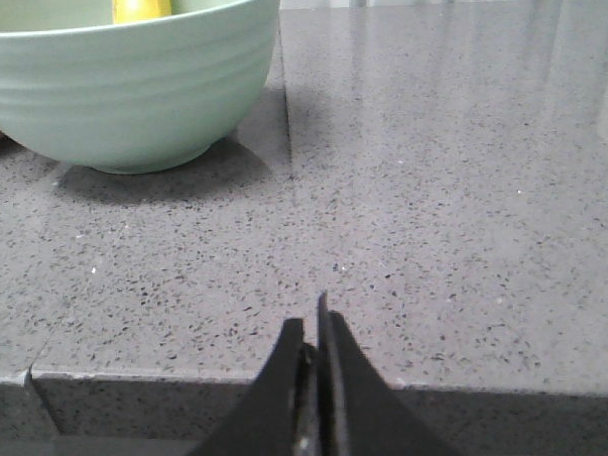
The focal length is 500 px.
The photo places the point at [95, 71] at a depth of 221 millimetres.
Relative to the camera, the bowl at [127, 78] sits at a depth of 228 millimetres.
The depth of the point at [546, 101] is 371 millimetres.
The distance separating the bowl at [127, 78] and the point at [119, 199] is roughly 80 millimetres.
